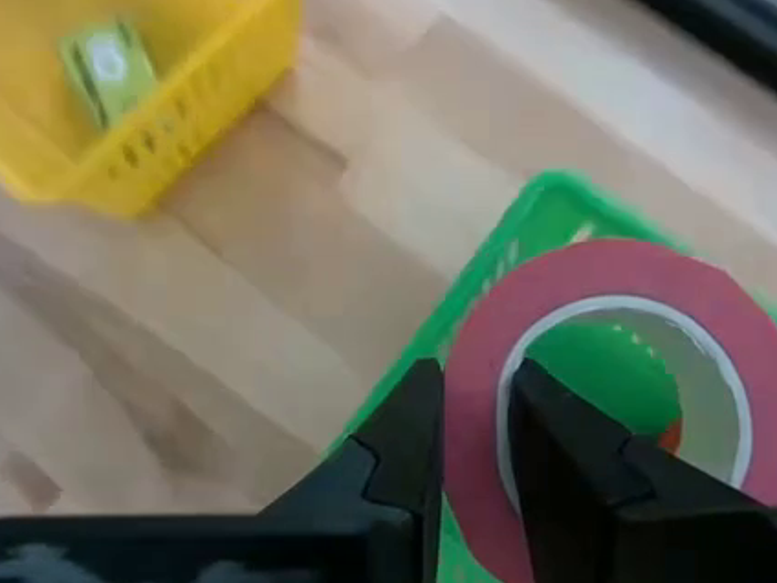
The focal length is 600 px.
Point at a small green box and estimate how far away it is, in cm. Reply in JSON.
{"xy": [103, 54], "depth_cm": 20.7}
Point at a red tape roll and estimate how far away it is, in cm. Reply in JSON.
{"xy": [627, 281], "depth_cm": 10.9}
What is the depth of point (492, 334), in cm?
10.5
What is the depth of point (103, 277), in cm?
20.7
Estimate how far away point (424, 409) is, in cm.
8.3
